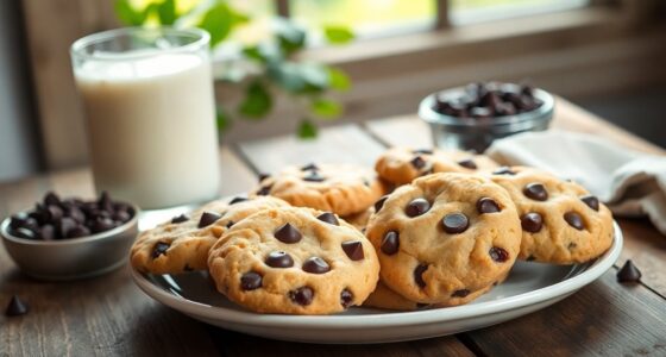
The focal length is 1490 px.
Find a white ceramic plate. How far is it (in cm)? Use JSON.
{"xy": [382, 324], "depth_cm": 77.7}
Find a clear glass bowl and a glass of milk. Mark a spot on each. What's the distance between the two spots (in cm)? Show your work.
Clear glass bowl: at (482, 126), depth ≈ 104.4 cm
Glass of milk: at (150, 113), depth ≈ 96.4 cm
Difference across the image ≈ 22.3 cm
Depth difference = 104.4 - 96.4 = 8.0 cm
Distance = sqrt(difference across the image^2 + depth difference^2) = sqrt(22.3^2 + 8.0^2) = 23.7 cm
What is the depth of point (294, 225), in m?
0.81
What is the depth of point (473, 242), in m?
0.80
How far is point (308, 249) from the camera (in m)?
0.80
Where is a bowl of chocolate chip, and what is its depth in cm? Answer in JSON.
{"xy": [485, 113], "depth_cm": 105.6}
